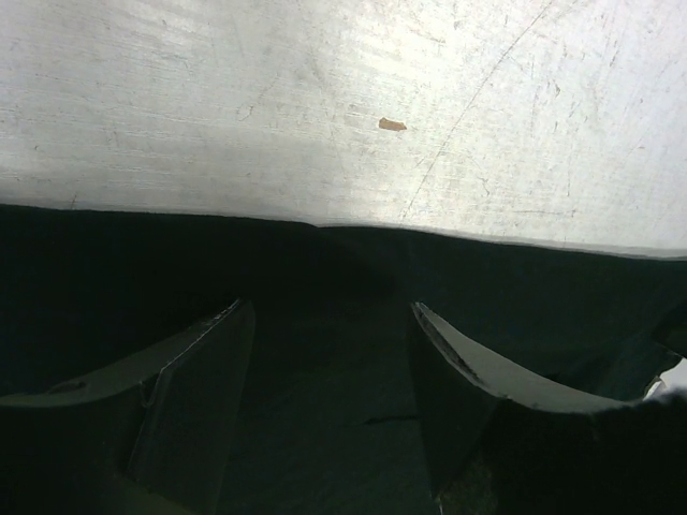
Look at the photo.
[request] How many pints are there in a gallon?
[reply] 8 pints
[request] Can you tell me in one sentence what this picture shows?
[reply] A close view of a scratched, silvery surface with a small brown fleck on it, next to a very dark green cloth, with two dark gripper fingers in the foreground.
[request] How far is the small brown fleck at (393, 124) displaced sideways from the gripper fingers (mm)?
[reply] 23 to the right
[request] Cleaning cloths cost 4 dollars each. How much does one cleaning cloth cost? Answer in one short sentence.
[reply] One cleaning cloth costs 4 dollars.
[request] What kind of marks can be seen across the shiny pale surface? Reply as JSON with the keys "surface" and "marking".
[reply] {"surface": "silvery", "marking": "scratches"}
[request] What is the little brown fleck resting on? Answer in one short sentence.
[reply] The brown fleck is on the pale silvery surface.
